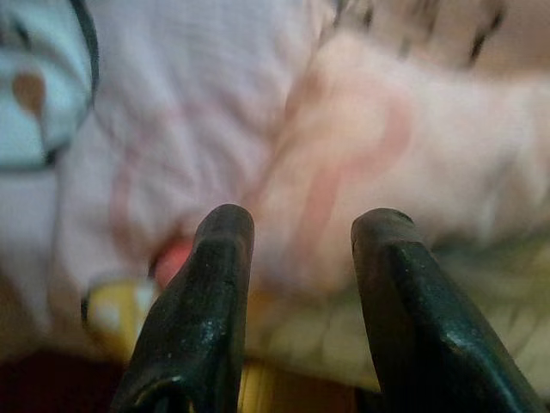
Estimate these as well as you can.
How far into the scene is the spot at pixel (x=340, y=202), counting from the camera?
The distance from the camera to the spot at pixel (x=340, y=202) comes out to 0.197 m.
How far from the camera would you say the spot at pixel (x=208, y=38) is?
The camera is separated from the spot at pixel (x=208, y=38) by 0.223 m.
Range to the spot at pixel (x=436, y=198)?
From the viewpoint of this photo, the spot at pixel (x=436, y=198) is 0.196 m away.
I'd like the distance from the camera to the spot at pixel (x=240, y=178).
The spot at pixel (x=240, y=178) appears at a camera distance of 0.195 m.
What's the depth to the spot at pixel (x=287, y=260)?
Looking through the camera, the spot at pixel (x=287, y=260) is about 0.202 m away.
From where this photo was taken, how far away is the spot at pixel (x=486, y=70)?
Relative to the camera, the spot at pixel (x=486, y=70) sits at a depth of 0.215 m.
